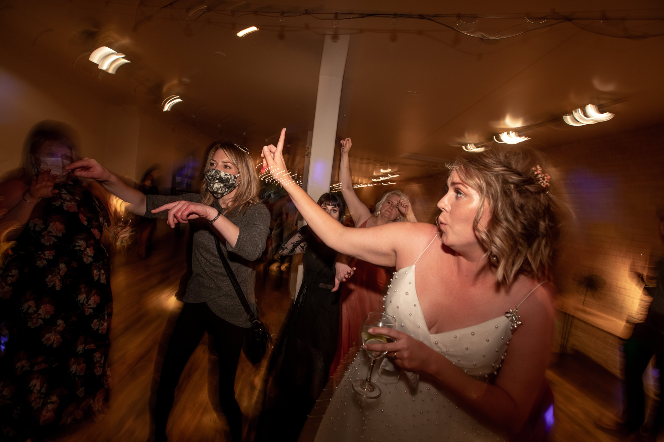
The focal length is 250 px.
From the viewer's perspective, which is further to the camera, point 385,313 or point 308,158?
point 308,158

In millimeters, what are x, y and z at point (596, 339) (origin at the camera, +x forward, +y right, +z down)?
(3004, 3217, 1444)

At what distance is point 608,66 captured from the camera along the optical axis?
6.37ft

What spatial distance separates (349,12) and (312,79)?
3.18 ft

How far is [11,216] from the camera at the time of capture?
111 centimetres

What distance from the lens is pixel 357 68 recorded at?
96.2 inches

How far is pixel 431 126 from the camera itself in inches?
135

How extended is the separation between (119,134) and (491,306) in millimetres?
2904

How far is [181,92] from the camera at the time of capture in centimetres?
280

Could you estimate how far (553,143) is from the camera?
3080 mm

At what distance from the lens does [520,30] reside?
1.84m

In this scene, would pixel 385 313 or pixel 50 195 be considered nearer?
pixel 385 313

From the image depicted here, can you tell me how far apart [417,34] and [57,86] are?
2.84 metres

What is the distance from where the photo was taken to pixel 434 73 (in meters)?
2.38

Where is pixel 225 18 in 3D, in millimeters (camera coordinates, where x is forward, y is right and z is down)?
(2146, -926, -1764)

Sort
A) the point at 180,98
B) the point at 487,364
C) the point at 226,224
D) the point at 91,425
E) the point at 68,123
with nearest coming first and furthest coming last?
the point at 487,364, the point at 226,224, the point at 91,425, the point at 68,123, the point at 180,98

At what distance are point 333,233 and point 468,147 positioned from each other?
3.59 meters

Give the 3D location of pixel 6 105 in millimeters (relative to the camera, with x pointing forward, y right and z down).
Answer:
(1610, -2122, -753)

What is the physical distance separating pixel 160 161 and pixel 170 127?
43 cm

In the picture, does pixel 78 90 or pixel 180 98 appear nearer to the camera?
pixel 78 90

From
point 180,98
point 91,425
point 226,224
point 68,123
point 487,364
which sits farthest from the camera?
point 180,98

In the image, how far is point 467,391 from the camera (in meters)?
0.69

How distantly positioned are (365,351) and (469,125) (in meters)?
3.23
